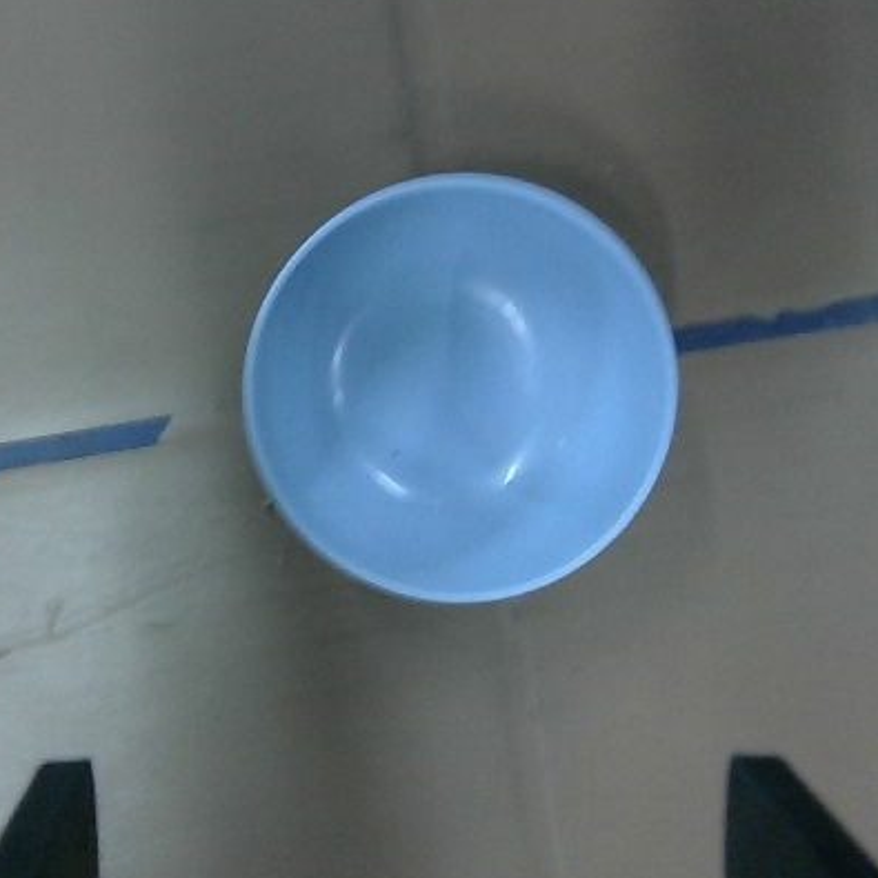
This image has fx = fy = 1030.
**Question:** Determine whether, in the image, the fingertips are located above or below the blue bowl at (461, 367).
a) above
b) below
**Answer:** b

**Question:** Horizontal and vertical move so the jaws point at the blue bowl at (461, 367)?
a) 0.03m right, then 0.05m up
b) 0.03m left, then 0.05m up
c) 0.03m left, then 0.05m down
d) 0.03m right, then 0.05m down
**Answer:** a

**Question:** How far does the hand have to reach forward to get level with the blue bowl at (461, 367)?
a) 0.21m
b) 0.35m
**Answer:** a

